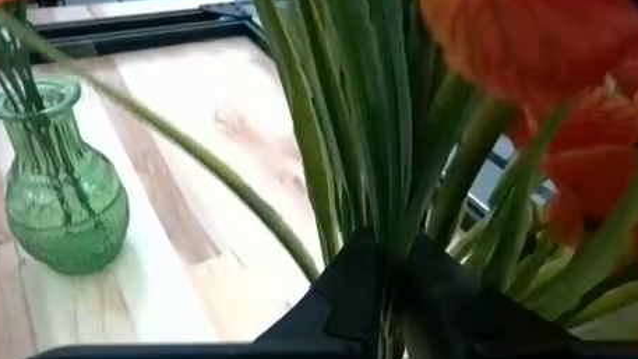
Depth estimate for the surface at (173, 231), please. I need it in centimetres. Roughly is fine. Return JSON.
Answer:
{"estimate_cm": 37}
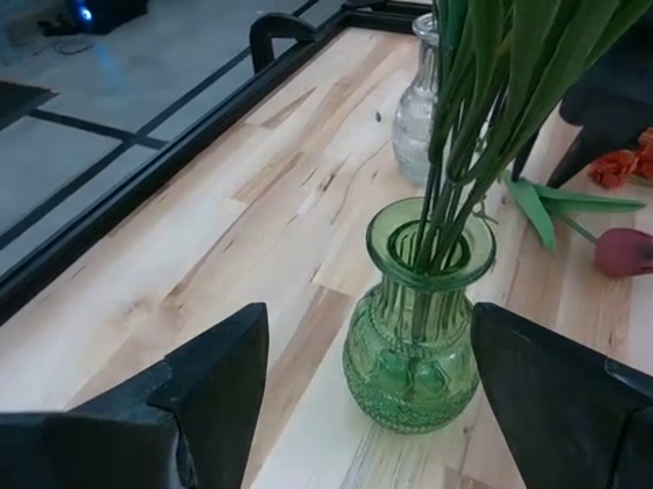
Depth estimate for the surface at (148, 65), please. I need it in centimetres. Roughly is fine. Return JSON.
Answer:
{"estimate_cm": 258}
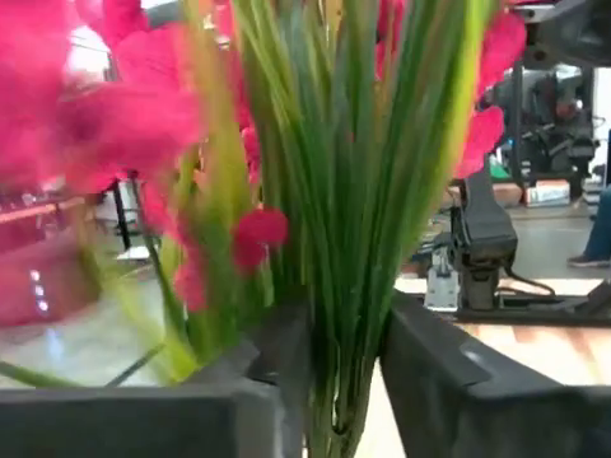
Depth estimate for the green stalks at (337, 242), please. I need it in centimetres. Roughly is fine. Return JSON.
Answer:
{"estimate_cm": 9}
